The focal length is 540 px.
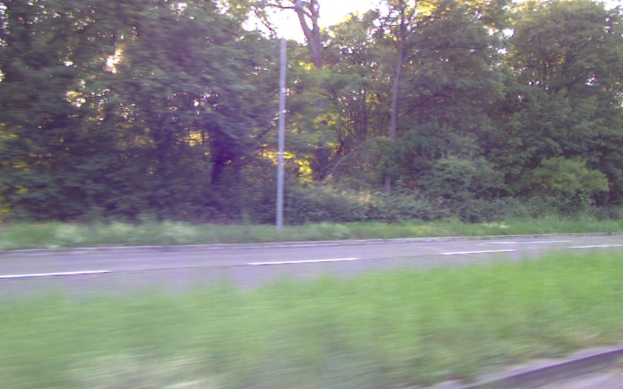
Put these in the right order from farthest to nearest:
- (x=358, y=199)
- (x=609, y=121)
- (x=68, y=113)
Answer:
(x=609, y=121)
(x=358, y=199)
(x=68, y=113)

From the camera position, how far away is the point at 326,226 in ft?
59.9

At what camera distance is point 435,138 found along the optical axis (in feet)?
109

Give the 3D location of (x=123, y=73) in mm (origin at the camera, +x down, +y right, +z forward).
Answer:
(-3695, -5992, 16467)

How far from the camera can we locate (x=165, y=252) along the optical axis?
1245 cm

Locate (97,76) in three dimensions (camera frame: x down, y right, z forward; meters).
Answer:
(-3.55, -6.73, 16.18)

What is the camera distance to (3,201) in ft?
51.8

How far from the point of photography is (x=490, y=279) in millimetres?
6384

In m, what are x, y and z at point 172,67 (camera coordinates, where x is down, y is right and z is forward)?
(-4.10, -4.66, 17.55)

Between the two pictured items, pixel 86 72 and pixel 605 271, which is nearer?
pixel 605 271

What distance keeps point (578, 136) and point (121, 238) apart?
31.7 metres

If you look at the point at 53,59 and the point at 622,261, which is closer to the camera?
the point at 622,261

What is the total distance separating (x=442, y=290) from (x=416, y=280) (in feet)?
1.82

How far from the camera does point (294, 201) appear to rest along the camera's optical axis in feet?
76.4

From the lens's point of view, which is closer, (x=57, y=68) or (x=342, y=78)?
(x=57, y=68)

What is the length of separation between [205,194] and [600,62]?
29.0 metres

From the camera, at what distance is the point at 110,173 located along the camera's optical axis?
1808cm

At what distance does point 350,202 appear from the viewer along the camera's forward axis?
25.7 m

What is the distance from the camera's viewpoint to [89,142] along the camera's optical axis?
17.8 metres

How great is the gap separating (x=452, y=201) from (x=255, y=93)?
14.6 metres

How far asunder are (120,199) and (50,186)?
2.50m

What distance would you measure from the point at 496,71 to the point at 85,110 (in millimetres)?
23862

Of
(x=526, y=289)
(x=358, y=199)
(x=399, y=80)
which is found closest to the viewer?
(x=526, y=289)
